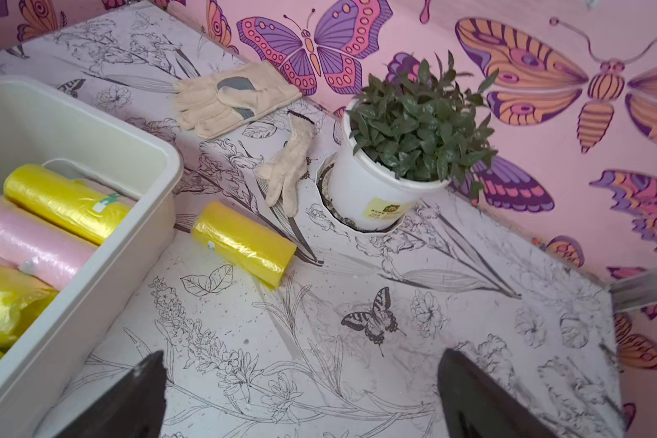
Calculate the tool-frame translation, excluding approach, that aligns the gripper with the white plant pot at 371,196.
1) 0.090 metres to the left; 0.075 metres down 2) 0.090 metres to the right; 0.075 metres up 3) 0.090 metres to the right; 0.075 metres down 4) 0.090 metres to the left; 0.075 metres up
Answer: 3) 0.090 metres to the right; 0.075 metres down
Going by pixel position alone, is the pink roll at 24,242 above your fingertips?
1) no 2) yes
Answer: 2) yes
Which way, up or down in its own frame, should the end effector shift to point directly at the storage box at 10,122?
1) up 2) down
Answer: 1) up
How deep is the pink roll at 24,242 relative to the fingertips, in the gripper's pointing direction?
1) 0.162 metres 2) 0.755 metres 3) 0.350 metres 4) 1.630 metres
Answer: 1) 0.162 metres
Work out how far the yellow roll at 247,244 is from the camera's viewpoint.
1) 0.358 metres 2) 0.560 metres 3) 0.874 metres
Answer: 1) 0.358 metres
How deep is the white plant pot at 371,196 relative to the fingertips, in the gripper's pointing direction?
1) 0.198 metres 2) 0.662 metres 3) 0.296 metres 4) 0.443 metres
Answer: 3) 0.296 metres
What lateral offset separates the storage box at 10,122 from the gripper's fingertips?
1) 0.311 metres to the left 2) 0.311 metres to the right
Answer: 1) 0.311 metres to the left
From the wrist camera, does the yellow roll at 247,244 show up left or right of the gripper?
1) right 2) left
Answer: 2) left
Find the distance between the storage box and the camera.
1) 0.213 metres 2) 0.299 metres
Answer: 2) 0.299 metres
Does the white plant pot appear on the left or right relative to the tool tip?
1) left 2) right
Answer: 2) right
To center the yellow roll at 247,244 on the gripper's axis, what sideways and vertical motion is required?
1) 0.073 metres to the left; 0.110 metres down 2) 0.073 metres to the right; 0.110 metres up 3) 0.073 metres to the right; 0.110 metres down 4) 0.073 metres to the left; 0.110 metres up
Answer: 1) 0.073 metres to the left; 0.110 metres down
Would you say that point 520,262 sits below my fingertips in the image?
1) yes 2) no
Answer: 2) no
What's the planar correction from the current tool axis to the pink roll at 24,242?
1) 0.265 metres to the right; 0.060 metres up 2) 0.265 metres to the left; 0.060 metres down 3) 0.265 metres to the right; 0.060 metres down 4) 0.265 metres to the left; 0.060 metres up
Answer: 2) 0.265 metres to the left; 0.060 metres down
